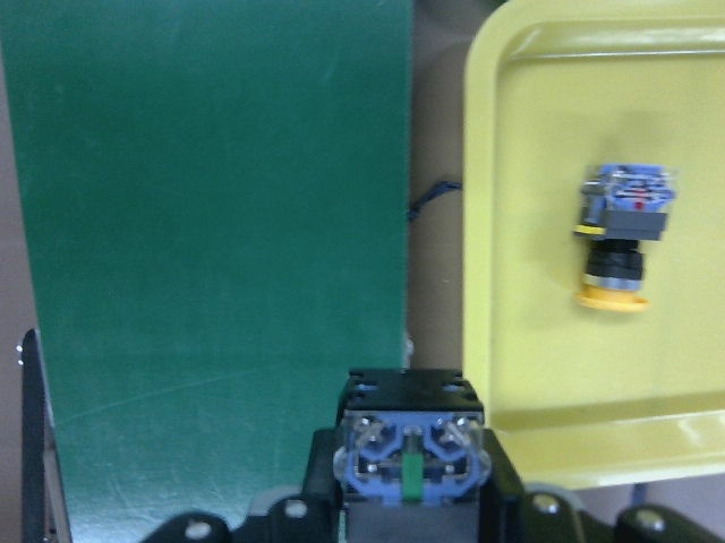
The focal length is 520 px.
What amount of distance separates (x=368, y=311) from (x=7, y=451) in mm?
237

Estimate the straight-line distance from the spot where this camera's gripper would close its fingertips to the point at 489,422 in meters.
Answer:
0.167

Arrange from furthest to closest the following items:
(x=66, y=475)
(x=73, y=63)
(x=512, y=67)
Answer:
1. (x=512, y=67)
2. (x=66, y=475)
3. (x=73, y=63)

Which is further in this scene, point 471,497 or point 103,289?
point 103,289

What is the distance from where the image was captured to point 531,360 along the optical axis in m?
0.307

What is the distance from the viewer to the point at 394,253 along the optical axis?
0.707 ft

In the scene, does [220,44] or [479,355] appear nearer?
[220,44]

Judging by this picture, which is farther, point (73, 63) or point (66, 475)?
point (66, 475)

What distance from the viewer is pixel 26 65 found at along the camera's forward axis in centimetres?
18.7

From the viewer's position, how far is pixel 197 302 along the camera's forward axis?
0.699 ft

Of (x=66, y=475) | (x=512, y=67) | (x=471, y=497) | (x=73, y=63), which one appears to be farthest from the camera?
(x=512, y=67)

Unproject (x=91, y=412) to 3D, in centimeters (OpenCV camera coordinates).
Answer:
(-11.7, 6.1, 21.9)

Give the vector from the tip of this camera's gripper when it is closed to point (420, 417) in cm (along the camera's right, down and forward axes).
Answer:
(0.2, -2.4, -3.3)

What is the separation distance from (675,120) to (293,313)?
229 mm

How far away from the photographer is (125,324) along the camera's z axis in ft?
0.696

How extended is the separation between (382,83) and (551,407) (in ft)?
0.719

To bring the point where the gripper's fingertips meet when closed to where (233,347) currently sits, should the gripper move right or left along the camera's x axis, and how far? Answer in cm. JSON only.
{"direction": "left", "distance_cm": 6.7}

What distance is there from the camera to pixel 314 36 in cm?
19.4

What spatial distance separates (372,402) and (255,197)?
106mm

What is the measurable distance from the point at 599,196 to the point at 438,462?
19.5 cm

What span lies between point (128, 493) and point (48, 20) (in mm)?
192

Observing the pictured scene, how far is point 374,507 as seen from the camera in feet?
0.400

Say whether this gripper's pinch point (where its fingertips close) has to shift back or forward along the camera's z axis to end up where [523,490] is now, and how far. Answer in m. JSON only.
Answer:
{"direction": "back", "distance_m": 0.040}

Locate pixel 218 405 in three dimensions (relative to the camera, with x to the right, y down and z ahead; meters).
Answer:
(-0.065, 0.059, 0.224)

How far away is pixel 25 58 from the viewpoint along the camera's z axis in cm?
18.7

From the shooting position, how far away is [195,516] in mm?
105

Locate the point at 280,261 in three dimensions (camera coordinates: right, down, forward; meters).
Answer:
(-0.036, -0.002, 0.212)
